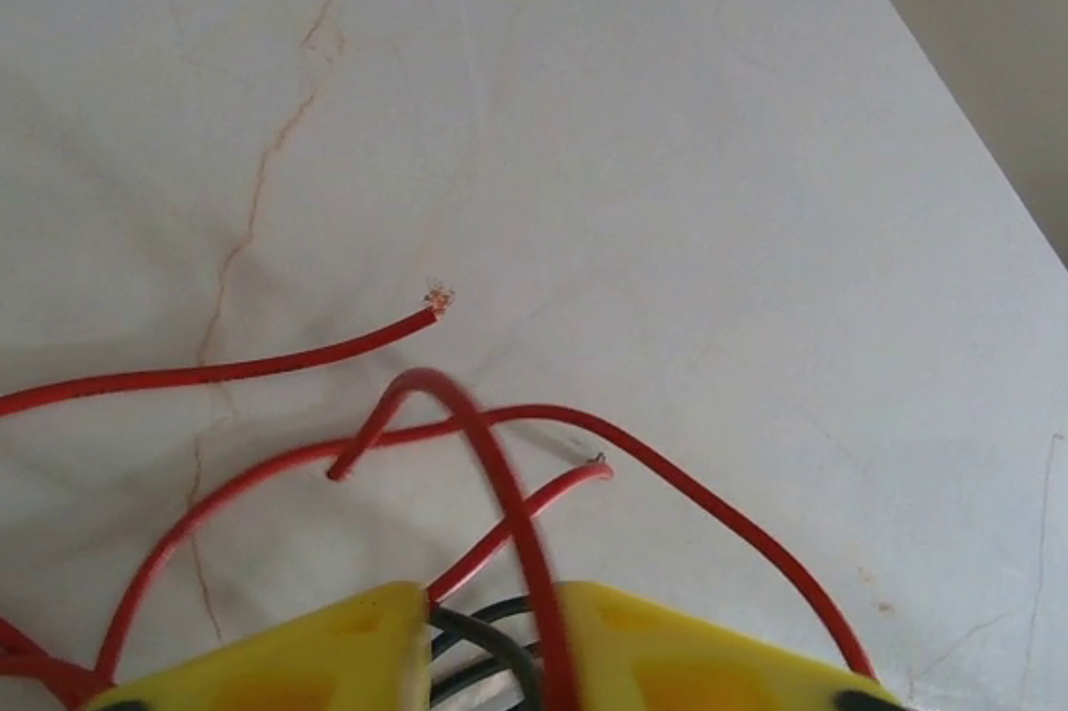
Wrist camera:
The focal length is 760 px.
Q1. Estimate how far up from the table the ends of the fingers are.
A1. 58 mm

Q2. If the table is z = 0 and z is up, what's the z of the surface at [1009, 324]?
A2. 0 mm

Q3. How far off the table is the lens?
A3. 145 mm

